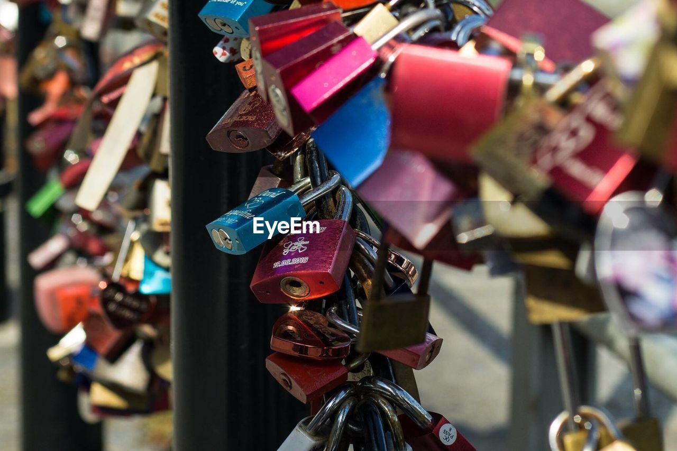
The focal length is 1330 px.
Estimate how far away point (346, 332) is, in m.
0.58
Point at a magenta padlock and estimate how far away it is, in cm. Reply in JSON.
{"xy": [350, 70], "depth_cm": 47.6}
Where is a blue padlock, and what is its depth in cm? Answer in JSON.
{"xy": [265, 216], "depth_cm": 56.1}
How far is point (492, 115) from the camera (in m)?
0.42
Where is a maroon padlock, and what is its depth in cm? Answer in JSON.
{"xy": [586, 152], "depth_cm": 40.2}
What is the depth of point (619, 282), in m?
0.40
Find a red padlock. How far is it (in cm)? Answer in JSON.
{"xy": [445, 99], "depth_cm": 42.6}
